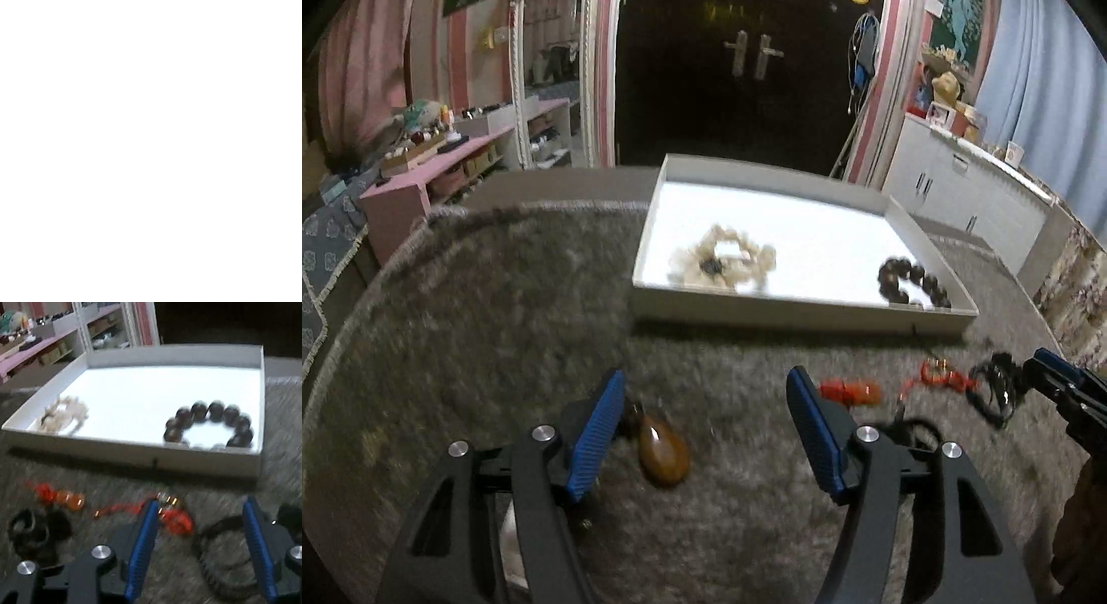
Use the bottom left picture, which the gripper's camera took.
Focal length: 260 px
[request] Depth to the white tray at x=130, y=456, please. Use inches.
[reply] 10.0 in
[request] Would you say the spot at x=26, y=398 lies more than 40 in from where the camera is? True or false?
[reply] false
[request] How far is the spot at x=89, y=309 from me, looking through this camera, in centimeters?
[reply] 167.4 cm
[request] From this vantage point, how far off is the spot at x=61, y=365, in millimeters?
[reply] 595 mm
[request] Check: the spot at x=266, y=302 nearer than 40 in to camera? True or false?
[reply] false
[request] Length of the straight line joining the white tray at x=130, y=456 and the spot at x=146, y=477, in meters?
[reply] 0.026 m
